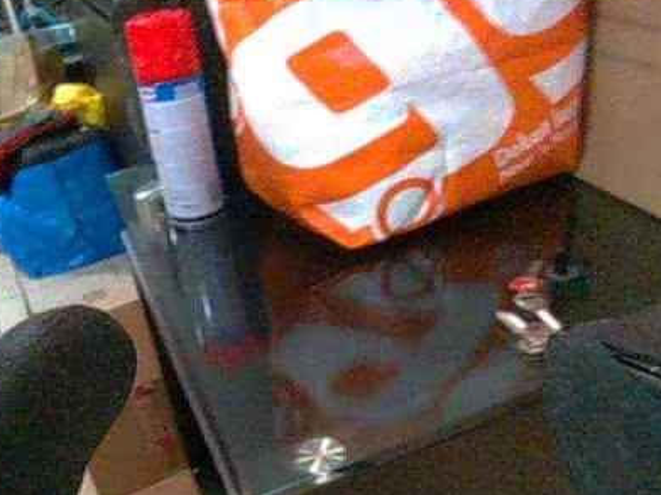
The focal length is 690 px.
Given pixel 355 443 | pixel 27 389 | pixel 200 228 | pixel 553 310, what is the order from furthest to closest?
1. pixel 200 228
2. pixel 553 310
3. pixel 355 443
4. pixel 27 389

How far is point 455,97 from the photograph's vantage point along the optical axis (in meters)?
0.570

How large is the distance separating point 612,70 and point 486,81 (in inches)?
4.90

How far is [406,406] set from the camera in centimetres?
44.8

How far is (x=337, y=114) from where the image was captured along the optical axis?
0.551 metres

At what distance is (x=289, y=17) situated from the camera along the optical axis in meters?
0.523

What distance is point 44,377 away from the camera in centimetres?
7.7

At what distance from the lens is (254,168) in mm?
628

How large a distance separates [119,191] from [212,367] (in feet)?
1.247

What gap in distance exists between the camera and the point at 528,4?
1.837 feet

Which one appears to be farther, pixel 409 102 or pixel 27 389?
pixel 409 102

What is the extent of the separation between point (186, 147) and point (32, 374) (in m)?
0.591

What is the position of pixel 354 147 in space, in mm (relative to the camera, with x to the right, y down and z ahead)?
(18, -79, 563)

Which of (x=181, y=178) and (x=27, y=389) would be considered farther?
(x=181, y=178)

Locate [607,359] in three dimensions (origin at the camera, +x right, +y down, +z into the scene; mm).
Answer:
(35, 14, 90)

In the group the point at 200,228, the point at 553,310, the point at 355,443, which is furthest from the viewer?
the point at 200,228

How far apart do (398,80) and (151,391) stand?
71.5 cm

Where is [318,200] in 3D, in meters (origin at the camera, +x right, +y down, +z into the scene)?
(-0.011, -0.039, 0.587)

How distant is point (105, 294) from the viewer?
1209mm

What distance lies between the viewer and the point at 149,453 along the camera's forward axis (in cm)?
111.8

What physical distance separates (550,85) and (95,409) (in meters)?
0.583

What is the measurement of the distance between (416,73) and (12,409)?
1.684ft

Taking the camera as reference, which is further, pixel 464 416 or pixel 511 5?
pixel 511 5
